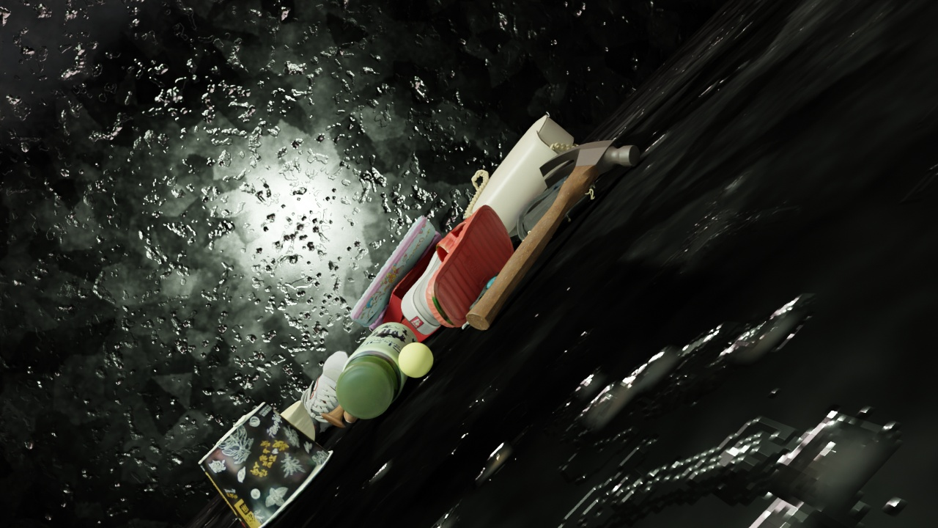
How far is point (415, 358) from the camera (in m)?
0.756
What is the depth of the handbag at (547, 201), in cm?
89.4
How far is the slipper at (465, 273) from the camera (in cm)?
93.5
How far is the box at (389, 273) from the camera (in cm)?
118.8
